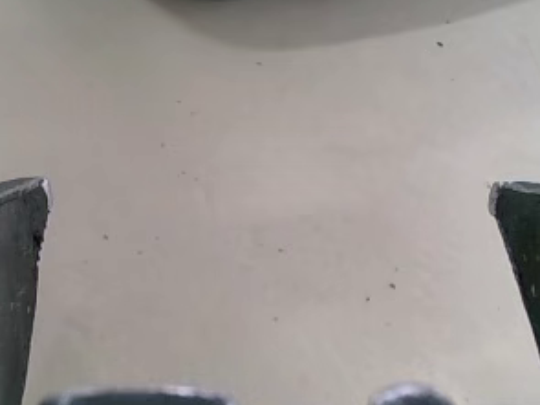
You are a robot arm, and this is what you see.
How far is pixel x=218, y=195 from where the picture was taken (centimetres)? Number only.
15.3

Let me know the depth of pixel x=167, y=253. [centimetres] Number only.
14.2

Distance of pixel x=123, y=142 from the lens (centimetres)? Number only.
15.2

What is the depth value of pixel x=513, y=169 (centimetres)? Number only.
18.3

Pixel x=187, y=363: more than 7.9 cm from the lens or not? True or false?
True.

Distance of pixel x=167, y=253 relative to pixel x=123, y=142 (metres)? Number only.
0.028

